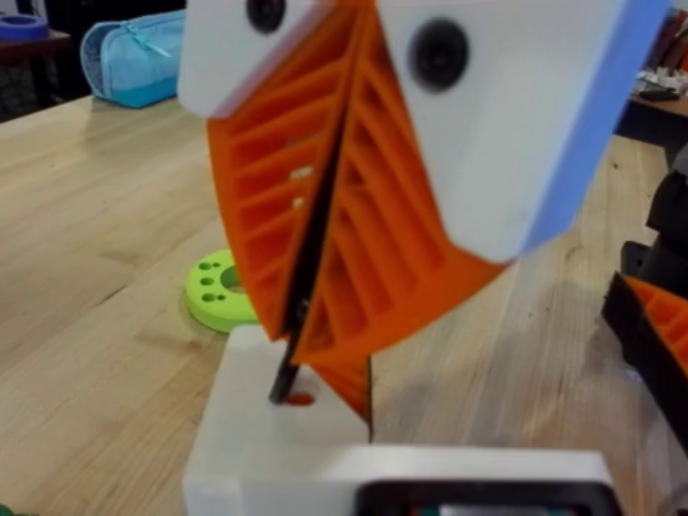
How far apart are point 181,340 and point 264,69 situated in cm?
30.3

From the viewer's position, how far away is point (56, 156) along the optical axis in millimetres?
583

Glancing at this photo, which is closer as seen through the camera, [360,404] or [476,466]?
[476,466]

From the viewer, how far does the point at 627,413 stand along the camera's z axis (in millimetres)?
369

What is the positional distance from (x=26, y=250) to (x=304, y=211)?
41.1cm

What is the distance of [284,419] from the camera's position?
15.7cm

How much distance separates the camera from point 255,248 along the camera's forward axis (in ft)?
0.424

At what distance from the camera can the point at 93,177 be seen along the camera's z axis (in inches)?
21.96

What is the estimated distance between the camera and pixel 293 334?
0.452 ft

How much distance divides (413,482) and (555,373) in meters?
0.339

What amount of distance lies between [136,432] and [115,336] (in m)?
0.087

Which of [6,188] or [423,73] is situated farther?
[6,188]

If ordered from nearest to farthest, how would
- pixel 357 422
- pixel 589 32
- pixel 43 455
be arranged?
pixel 589 32
pixel 357 422
pixel 43 455

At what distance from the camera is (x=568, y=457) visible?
10.1 cm

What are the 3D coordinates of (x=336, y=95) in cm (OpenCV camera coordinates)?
(-0.2, -3.4, 11.0)

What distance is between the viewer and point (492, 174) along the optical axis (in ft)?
0.280

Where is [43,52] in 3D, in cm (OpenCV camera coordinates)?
(-80.4, -55.2, 144.3)

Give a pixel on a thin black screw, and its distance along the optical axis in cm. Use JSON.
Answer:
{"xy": [285, 377], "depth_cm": 15.7}
